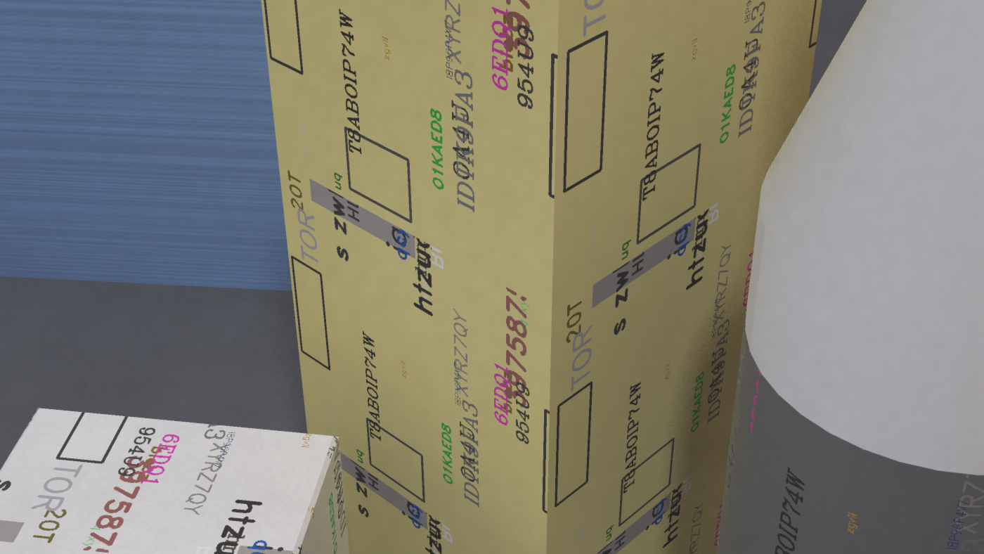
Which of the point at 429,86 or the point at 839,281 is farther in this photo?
the point at 429,86

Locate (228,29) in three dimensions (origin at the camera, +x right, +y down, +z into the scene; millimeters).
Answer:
(-70, -65, 380)

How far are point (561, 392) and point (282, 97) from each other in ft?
0.241

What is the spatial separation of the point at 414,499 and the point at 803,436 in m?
0.103

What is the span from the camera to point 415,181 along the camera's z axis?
242mm

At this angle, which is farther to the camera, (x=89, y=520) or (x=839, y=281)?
(x=89, y=520)

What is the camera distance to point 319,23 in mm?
242

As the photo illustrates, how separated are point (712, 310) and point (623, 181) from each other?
5.1cm

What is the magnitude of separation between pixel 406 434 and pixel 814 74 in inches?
12.25

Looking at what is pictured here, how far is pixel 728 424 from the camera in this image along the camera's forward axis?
11.79 inches

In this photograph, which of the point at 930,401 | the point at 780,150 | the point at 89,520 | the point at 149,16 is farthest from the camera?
the point at 149,16

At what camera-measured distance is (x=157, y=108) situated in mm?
396

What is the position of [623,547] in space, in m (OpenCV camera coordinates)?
(0.026, 0.054, 0.286)

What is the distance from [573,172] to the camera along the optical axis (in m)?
0.220

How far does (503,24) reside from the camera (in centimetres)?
21.0

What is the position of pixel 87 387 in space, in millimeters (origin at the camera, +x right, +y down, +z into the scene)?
(-110, 30, 393)

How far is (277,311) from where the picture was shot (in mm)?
420

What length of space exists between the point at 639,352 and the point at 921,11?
95 mm

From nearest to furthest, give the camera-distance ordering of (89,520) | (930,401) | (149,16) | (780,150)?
(930,401) → (780,150) → (89,520) → (149,16)

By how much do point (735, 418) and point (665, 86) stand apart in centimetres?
5.5

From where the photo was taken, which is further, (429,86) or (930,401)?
(429,86)

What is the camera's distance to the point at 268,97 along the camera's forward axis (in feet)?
1.282

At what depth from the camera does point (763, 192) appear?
0.212 meters
